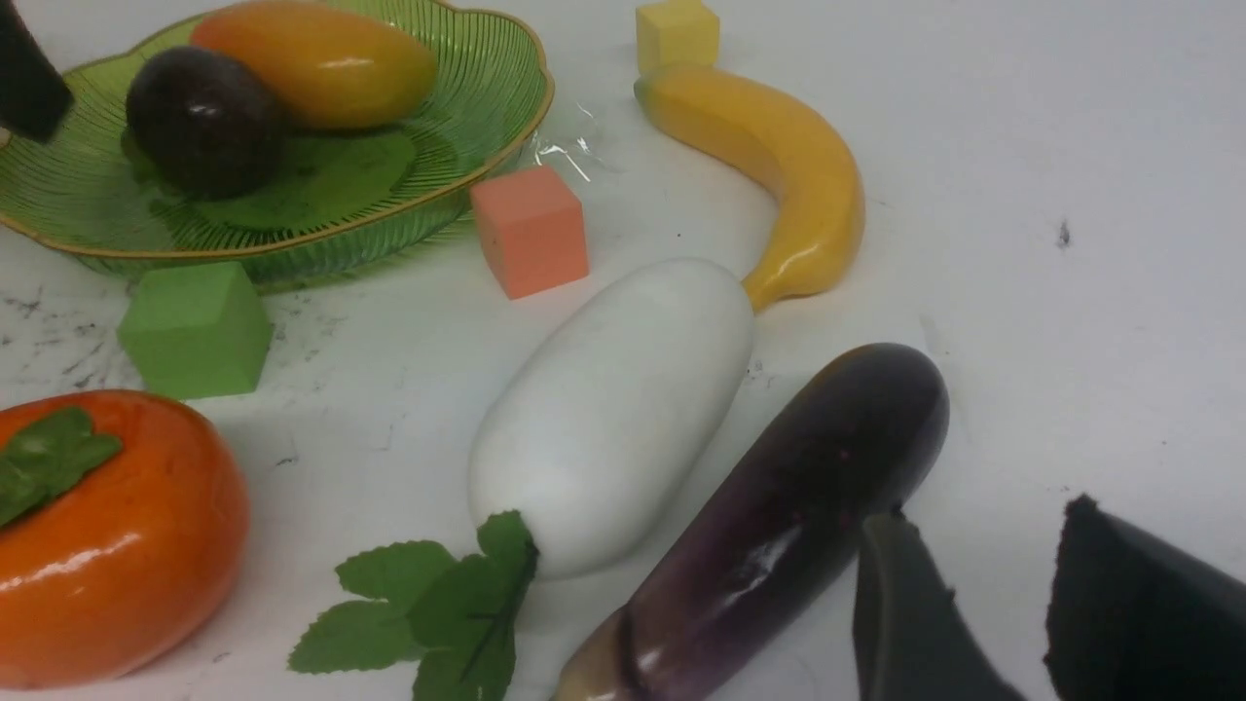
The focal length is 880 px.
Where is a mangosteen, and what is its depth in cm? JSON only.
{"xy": [199, 118], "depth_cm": 37.4}
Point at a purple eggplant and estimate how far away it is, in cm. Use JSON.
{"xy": [779, 527], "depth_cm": 22.3}
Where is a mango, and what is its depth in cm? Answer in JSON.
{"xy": [311, 63], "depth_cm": 39.7}
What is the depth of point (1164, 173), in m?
0.387
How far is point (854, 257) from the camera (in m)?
0.338
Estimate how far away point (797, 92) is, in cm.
45.8
